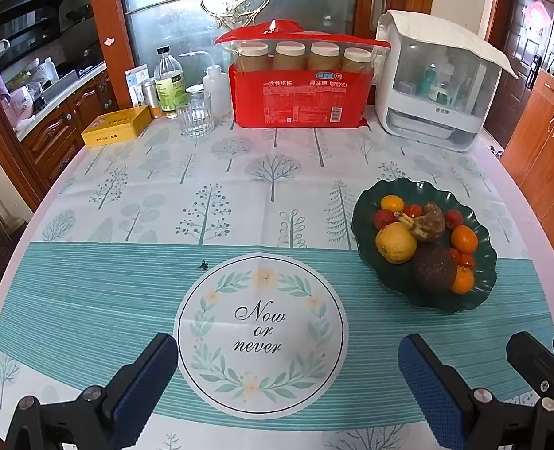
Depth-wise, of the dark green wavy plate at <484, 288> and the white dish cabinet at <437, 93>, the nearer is the dark green wavy plate.
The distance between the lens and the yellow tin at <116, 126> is 56.4 centimeters.
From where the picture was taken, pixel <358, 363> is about 26.2 centimeters away.
